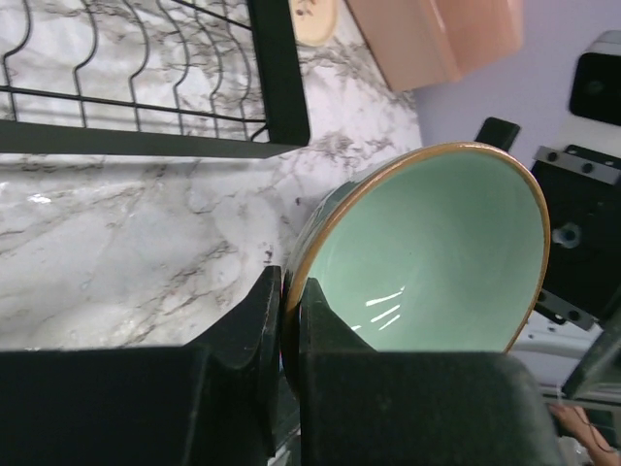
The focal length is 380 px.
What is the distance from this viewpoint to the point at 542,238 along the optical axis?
15.9 cm

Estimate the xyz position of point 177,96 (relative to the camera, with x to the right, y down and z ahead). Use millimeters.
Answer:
(-114, -118, 317)

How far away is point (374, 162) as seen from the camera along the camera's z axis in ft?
1.972

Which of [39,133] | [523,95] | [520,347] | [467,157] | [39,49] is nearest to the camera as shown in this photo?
[467,157]

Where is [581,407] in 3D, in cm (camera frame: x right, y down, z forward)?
(50.8, 32.1, 71.1)

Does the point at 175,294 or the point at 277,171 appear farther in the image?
the point at 277,171

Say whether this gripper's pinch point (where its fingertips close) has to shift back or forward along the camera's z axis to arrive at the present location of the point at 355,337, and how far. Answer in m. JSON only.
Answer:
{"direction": "back", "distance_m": 0.063}

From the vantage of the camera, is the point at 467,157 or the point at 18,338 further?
the point at 18,338

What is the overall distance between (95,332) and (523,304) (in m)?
0.253

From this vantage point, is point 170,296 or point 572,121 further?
point 170,296

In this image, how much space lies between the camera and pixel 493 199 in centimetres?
15.4

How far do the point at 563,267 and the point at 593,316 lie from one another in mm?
31

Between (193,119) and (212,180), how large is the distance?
54 mm

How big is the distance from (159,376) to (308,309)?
0.073 meters

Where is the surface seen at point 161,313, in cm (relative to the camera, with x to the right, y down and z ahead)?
(-11.5, 5.7, 28.7)

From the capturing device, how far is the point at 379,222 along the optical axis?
0.161m

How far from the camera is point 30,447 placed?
3.0 cm

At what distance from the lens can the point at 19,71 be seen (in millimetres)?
228

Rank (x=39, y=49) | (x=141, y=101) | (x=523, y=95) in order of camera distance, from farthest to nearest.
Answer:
(x=523, y=95), (x=141, y=101), (x=39, y=49)

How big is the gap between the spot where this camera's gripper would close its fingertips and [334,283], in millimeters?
21

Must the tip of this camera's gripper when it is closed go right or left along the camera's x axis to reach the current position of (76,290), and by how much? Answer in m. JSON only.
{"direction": "left", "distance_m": 0.146}

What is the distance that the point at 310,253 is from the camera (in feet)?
0.363

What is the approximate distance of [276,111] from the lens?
0.362 meters

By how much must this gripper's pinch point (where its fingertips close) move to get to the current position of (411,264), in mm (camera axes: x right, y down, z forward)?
(52, -6, 28)

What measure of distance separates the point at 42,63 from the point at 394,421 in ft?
0.989

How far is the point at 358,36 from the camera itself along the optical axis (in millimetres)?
604

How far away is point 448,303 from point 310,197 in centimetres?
29.4
